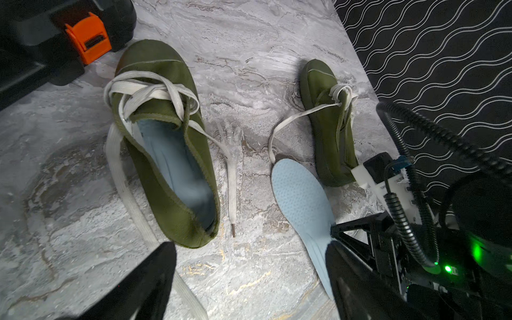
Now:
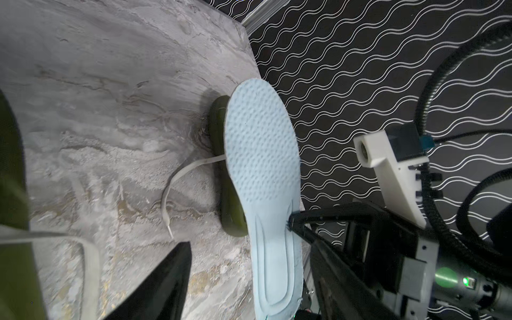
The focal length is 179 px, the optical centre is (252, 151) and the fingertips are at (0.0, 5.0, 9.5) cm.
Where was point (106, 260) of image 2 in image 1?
[238, 177]
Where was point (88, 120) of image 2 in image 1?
[221, 86]
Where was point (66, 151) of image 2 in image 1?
[212, 105]
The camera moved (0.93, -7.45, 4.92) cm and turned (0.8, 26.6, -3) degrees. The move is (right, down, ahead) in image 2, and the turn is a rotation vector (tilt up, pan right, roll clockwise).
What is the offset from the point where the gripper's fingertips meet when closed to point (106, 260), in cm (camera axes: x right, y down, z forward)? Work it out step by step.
Same point in image 1: (238, 177)
Lens distortion: small
Without the rotation = (238, 177) rotated by (-0.8, -26.6, 3) degrees = (142, 181)
Disparity in y = 181 - 260 = -79 px
Pixels from centre = 181 - 151 = 30 px
Depth = (focal length · move down - pixels from centre · move ahead) / disparity = (179 · (-7.45) - 30 · 4.92) / (-79) = (-1333.55 - 147.6) / (-79) = -1481.15 / (-79) = 18.7 cm
Right of the camera ≈ -15.2 cm
Down from the camera ≈ 10.7 cm
From the fingertips = (right, down, depth) - fingertips = (-15.2, 10.7, 18.7) - (0.0, 5.0, 9.5) = (-15.2, 5.7, 9.2) cm
Between the fingers? no
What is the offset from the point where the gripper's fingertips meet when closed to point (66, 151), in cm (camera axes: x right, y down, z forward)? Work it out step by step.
Same point in image 1: (212, 105)
Lens distortion: small, but non-square pixels can throw off triangulation
Estimated depth ≈ 19.0 cm
Right of the camera = (x - centre x) · depth / focal length = (66 - 252) · 19.0 / 179 = -19.7 cm
Down from the camera = (y - centre y) · depth / focal length = (151 - 151) · 19.0 / 179 = 0.0 cm
From the fingertips = (right, down, depth) - fingertips = (-19.7, 0.0, 19.0) - (0.0, 5.0, 9.5) = (-19.7, -5.0, 9.5) cm
Between the fingers? no
